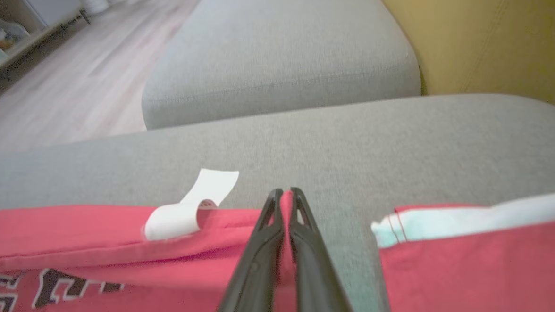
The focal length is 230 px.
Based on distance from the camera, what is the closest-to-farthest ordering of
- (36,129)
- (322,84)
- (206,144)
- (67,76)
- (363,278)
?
1. (363,278)
2. (206,144)
3. (322,84)
4. (36,129)
5. (67,76)

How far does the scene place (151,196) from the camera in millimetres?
229

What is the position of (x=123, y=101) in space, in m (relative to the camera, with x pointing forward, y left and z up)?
(1.184, 0.761, 0.271)

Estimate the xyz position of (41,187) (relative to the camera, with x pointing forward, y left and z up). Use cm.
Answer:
(27.8, 28.8, -3.8)

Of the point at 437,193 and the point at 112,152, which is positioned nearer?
the point at 437,193

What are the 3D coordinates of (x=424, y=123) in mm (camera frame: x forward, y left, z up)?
(250, -160, 35)

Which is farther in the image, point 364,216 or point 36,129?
point 36,129

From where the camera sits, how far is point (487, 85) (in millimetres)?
342

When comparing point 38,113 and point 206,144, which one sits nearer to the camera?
point 206,144

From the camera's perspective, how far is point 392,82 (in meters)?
0.404

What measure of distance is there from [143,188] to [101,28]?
2.646 metres

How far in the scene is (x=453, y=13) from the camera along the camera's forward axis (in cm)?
34.4

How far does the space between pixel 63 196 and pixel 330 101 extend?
1.296ft

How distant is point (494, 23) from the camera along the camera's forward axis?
29.4cm

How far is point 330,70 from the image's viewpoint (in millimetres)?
405

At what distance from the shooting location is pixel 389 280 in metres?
0.123

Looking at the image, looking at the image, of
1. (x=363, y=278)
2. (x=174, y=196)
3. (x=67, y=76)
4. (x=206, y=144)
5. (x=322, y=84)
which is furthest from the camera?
(x=67, y=76)

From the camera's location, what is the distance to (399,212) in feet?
0.436

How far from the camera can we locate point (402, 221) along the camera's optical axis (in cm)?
12.7

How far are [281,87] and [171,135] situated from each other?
0.660 feet

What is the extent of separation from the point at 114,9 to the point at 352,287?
3404 millimetres

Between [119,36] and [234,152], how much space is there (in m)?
2.204

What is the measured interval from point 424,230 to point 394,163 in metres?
0.100
